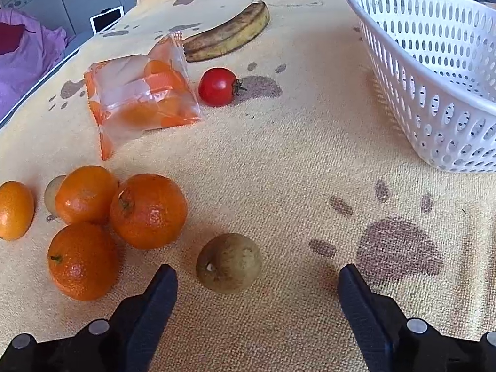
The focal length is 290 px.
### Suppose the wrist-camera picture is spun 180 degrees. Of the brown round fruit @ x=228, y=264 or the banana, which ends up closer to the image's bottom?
the banana

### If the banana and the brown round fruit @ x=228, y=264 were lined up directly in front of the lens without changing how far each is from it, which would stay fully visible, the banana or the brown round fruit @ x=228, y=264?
the brown round fruit

